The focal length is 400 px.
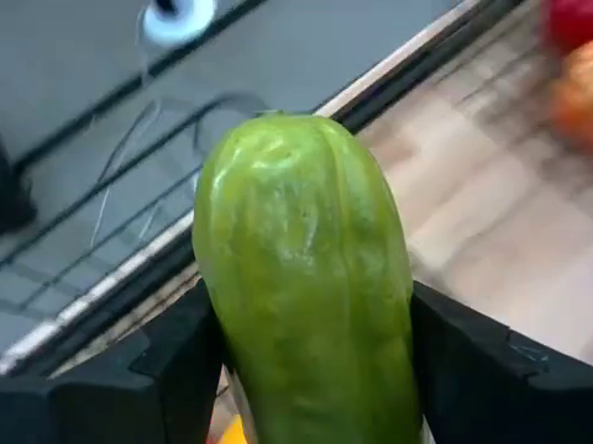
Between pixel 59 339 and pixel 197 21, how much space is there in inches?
59.53

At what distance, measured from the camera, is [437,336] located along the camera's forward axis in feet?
0.27

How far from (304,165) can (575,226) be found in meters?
0.30

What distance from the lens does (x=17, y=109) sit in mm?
1529

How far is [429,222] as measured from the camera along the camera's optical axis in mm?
318

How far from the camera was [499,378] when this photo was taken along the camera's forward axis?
0.07 meters

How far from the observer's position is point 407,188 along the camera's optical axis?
1.085 feet

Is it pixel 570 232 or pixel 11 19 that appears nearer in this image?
pixel 570 232

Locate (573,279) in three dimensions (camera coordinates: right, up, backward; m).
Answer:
(0.197, -0.041, -0.292)

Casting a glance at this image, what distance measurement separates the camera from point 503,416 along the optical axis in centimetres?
6.4

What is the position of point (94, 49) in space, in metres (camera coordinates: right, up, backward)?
(-0.826, 0.704, -1.588)

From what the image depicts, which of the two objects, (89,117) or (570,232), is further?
(89,117)

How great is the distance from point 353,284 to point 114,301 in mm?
281

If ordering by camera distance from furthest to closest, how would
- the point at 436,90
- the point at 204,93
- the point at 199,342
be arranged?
the point at 204,93
the point at 436,90
the point at 199,342

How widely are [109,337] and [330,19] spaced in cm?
141.6

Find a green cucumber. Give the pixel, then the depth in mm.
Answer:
(304, 271), 80 mm

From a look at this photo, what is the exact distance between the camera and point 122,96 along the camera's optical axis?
1.49m

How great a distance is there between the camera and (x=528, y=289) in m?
0.29
